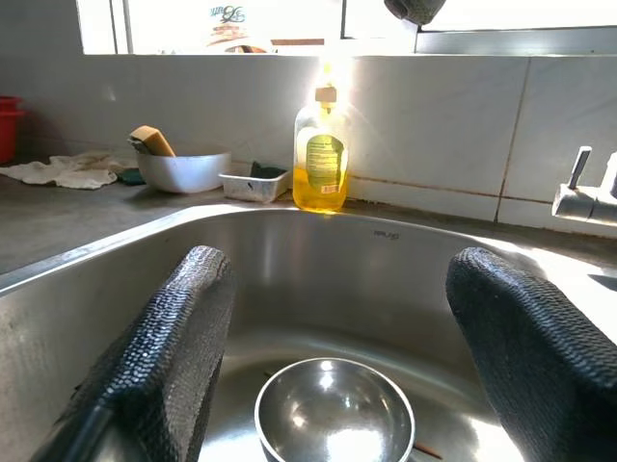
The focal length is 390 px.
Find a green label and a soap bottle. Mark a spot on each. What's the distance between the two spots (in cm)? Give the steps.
Green label: at (324, 149), depth ≈ 45.6 cm
Soap bottle: at (322, 122), depth ≈ 45.3 cm
Gap in the image plane ≈ 3.1 cm
Depth gap = 45.6 - 45.3 = 0.3 cm
Distance = √(gap in the image plane² + depth gap²) = √(3.1² + 0.3²) = 3.1 cm
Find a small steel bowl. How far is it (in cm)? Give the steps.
Location: (331, 409)
Edges: (254, 410), (411, 410)
Span in pixels = 411 - 254 = 157 px
True span ≈ 14.6 cm
Distance = focal length · true span / span in pixels = 390 · 14.6 / 157 = 36.3 cm
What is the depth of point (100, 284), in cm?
34.2
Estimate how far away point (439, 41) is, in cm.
48.8
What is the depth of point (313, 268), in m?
0.489
